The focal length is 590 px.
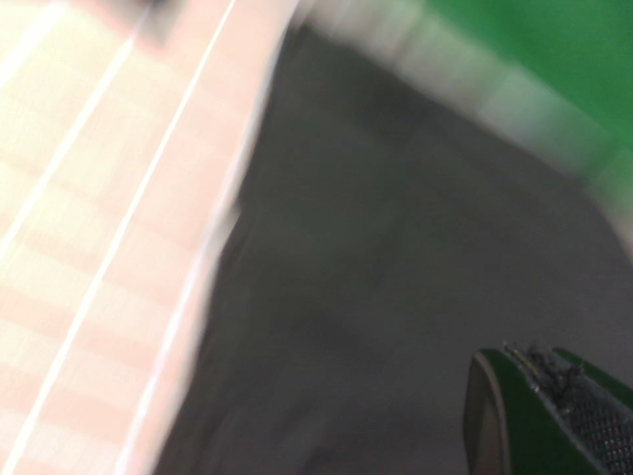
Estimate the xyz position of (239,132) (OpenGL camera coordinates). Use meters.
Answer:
(-0.058, 0.078, -0.445)

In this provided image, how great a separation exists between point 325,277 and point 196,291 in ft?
0.338

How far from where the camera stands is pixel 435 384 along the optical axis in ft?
1.471

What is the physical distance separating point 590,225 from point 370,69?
1.110ft

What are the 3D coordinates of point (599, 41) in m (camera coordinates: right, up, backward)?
(0.285, 0.198, -0.618)

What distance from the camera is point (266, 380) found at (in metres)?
0.362

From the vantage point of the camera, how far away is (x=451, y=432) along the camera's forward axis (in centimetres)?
43.8

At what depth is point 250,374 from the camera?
35.7 cm

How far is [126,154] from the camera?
1.230 ft

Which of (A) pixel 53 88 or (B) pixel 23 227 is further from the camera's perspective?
(A) pixel 53 88

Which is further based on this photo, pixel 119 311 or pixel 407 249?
pixel 407 249

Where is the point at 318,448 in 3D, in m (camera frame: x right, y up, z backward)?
(0.001, -0.129, -0.363)

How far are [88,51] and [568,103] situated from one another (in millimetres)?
522

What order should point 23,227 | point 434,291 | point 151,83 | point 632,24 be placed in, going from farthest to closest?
point 632,24 > point 434,291 > point 151,83 > point 23,227

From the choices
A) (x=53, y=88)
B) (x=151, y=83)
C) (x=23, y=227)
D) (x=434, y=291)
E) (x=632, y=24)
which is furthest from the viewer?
(x=632, y=24)

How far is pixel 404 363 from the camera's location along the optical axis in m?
0.437

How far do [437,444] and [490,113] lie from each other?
394mm

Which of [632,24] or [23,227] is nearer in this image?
[23,227]

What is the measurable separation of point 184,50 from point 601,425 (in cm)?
42.1

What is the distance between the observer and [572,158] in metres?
0.742

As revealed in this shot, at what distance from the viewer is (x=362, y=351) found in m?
0.418

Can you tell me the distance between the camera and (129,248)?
34.5 centimetres

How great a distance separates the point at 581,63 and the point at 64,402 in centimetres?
59.6
